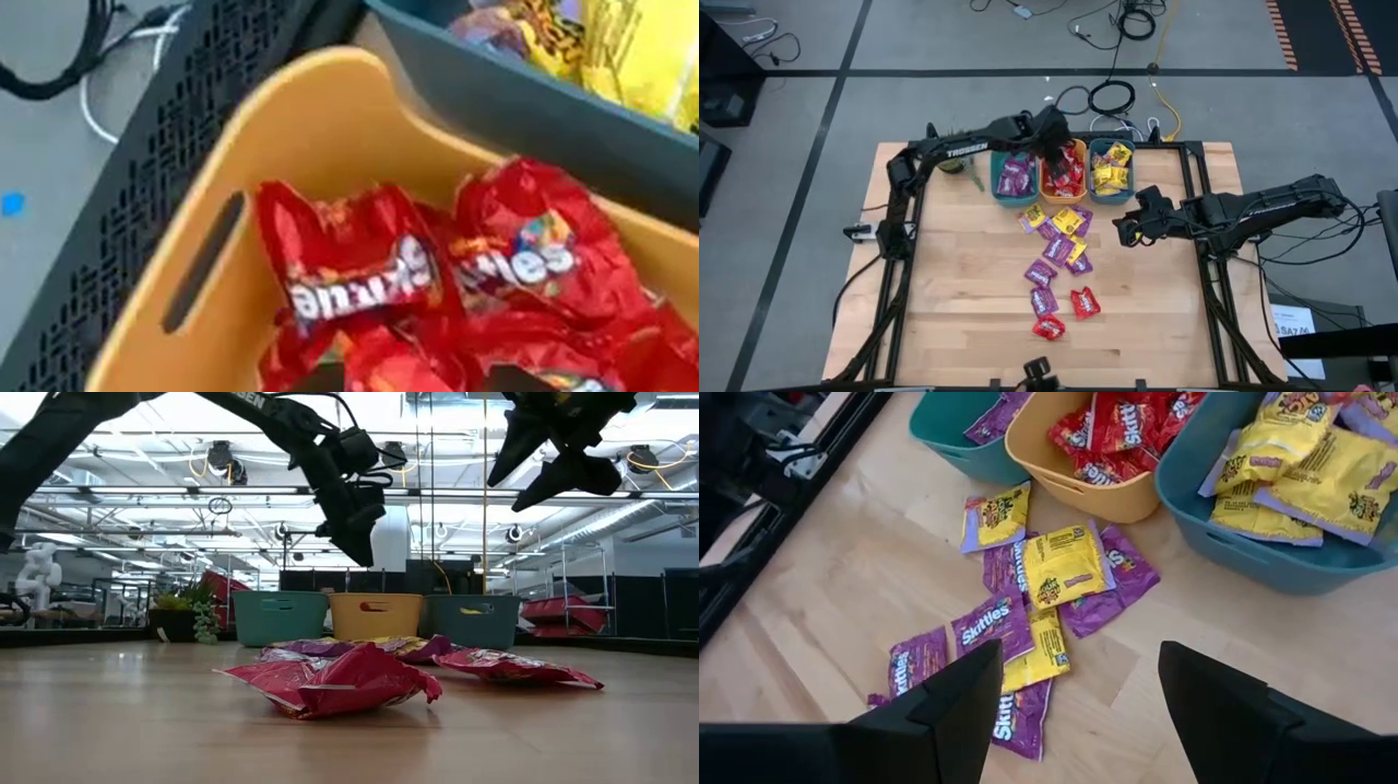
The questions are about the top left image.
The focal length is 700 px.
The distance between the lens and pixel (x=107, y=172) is 61.8 cm.
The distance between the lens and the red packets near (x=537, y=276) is 20.8 cm.
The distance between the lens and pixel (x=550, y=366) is 20.3 cm.
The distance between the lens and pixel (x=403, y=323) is 21.0 cm.
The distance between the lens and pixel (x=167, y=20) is 138.1 cm.
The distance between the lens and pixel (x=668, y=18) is 22.7 cm.
